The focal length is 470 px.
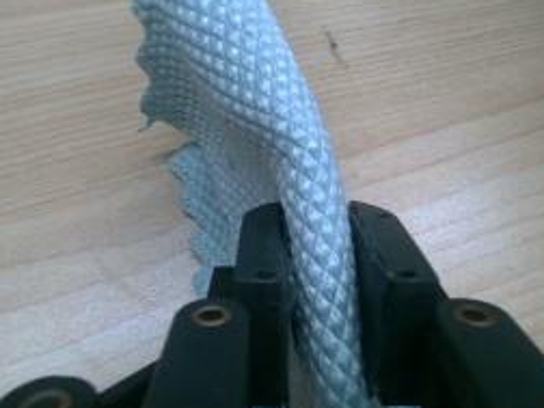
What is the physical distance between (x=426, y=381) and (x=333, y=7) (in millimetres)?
139

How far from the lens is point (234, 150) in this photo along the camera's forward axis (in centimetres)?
11.9

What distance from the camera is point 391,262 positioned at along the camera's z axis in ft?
0.256

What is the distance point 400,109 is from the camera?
0.156 m

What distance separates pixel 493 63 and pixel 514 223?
0.196 ft

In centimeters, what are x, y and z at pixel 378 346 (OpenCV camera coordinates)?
(1.8, 2.3, 7.6)

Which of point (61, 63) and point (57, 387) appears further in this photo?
point (61, 63)

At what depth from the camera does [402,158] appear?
14.9 centimetres

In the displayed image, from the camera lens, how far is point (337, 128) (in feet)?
0.499

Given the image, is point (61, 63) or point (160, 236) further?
point (61, 63)

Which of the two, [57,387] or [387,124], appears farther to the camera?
[387,124]

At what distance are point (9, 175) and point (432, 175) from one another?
13.0cm

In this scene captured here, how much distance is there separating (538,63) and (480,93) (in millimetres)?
27

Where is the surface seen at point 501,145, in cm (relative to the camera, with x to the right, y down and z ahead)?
(7.5, -1.9, 15.3)

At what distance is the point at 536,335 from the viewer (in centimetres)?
13.0

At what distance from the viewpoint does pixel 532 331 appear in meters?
0.130

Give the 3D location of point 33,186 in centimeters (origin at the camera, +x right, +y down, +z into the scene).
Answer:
(-7.1, -0.5, 13.9)

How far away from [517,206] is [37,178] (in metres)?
0.147

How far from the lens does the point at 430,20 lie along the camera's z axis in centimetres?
17.1

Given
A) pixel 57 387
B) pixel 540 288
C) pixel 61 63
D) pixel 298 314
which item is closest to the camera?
pixel 57 387

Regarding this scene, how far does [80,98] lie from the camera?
0.152 meters

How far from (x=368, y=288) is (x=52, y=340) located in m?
0.089

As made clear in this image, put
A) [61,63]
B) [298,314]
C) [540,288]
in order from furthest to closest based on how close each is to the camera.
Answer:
[61,63]
[540,288]
[298,314]
